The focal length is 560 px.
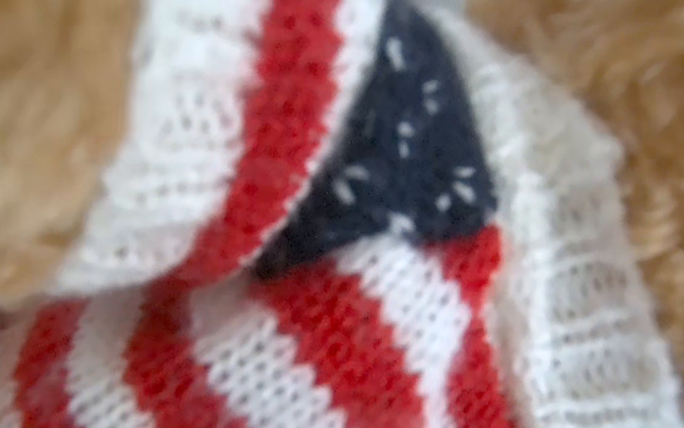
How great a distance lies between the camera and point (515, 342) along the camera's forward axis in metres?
0.063

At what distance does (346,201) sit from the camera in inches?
2.18

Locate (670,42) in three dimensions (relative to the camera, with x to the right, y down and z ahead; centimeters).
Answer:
(3.4, -1.6, 6.7)

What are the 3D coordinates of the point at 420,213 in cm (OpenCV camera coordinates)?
(0.7, 0.1, 5.8)

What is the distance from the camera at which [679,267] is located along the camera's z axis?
6.5cm

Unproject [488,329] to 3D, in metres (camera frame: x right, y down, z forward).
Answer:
(0.016, 0.012, 0.062)

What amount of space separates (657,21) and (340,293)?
44 millimetres

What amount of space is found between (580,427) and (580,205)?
23mm

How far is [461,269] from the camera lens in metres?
0.060

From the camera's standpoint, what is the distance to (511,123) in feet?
0.217

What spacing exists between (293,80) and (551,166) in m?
0.032

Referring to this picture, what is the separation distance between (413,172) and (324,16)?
16mm

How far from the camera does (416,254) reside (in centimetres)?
5.8

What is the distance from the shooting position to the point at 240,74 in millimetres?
50

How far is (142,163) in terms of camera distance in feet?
0.154

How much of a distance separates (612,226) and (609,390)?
0.017m

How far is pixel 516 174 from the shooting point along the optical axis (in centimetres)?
6.5
